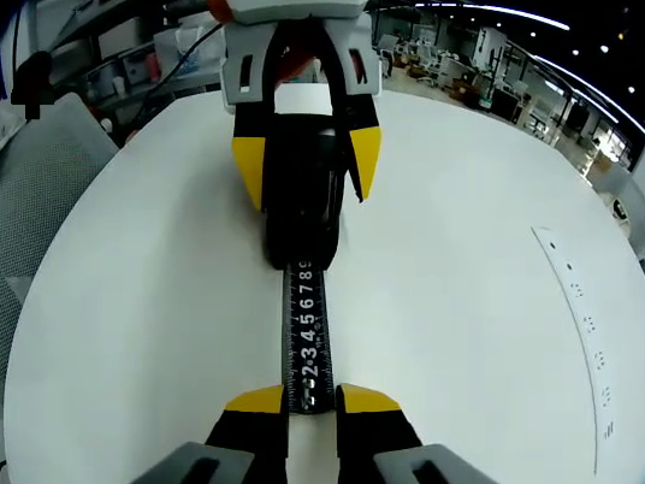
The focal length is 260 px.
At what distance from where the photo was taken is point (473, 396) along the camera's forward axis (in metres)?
0.114

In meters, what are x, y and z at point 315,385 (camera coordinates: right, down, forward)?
(-0.003, 0.069, 0.109)

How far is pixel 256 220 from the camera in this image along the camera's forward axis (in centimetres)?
19.6

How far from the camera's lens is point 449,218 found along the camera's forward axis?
0.215 m

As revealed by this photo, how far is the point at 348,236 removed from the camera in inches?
7.50

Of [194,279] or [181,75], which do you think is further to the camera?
[181,75]

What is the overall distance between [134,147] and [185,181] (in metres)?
0.187

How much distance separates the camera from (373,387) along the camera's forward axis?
120mm

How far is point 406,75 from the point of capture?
4.129 m

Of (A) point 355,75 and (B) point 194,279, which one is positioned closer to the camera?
(A) point 355,75

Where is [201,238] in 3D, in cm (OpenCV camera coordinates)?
(-9.3, -0.4, 18.1)

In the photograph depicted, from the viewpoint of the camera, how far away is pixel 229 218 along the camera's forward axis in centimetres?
19.7

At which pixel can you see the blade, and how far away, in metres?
(309, 336), 0.128 metres

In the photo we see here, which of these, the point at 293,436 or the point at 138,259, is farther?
the point at 138,259

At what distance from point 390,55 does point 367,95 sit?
485.4 centimetres

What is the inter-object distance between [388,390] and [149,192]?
0.903 ft

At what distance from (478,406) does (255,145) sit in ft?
0.679

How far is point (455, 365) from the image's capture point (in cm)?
12.9
